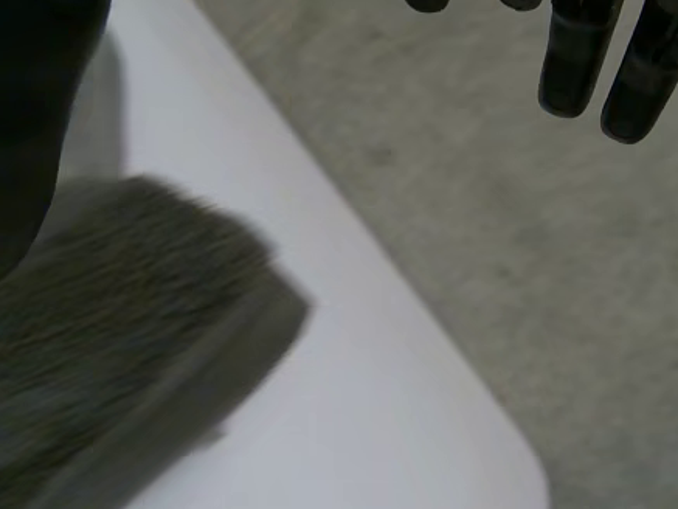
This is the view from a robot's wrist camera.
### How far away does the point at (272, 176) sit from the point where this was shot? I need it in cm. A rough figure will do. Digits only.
63

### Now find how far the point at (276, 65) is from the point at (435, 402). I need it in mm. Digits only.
439

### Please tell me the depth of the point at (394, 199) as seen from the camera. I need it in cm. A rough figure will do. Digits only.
75

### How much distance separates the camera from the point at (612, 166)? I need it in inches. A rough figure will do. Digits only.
26

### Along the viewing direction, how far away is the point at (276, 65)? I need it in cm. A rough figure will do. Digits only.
75

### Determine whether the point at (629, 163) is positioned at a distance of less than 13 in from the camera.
No

